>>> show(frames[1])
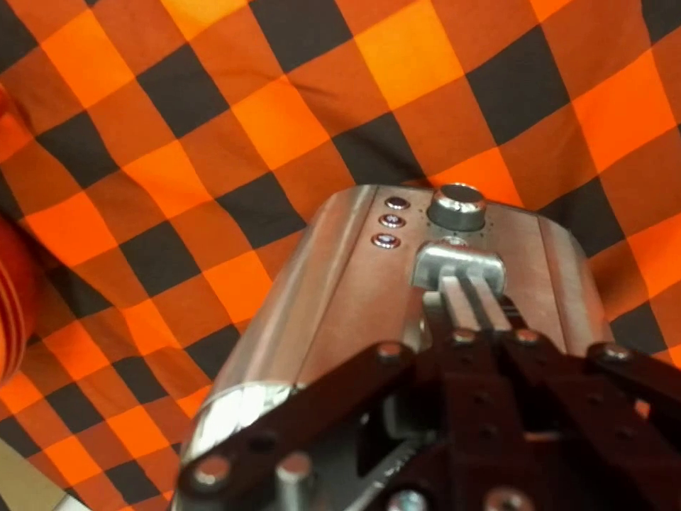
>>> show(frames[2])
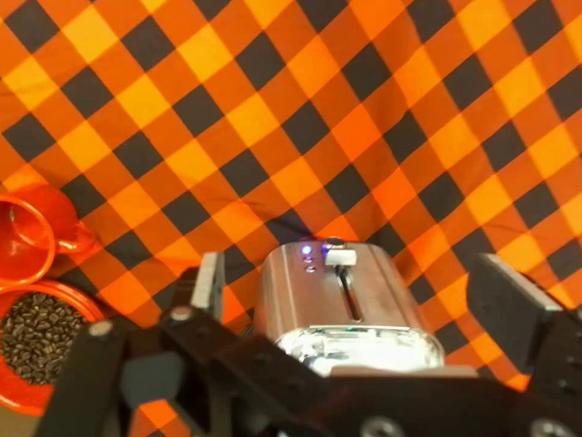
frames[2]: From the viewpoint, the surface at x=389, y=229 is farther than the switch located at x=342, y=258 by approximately 0.070 metres.
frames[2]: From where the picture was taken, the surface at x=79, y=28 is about 0.437 metres away.
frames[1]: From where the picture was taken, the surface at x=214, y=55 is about 0.297 metres away.
